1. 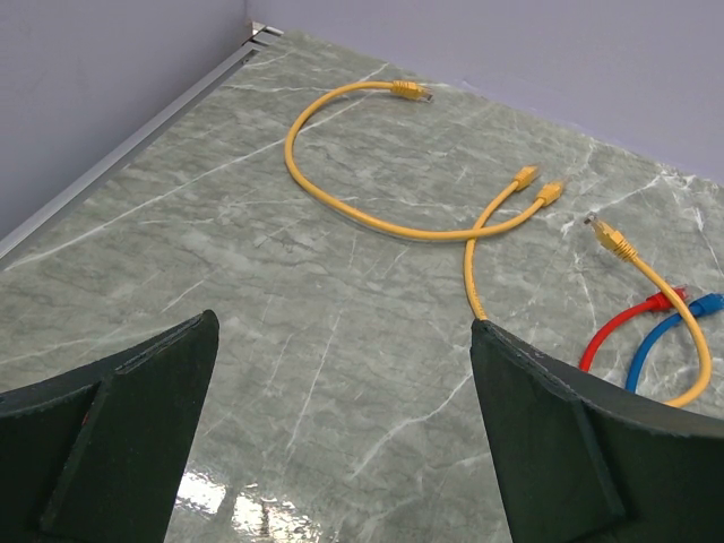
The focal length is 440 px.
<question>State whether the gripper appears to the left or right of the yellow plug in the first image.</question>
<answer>left</answer>
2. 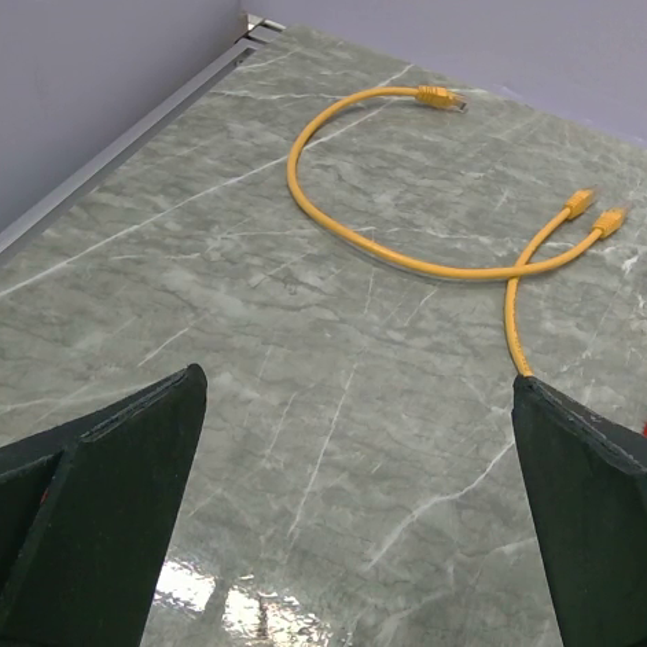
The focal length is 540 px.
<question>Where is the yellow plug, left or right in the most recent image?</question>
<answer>right</answer>
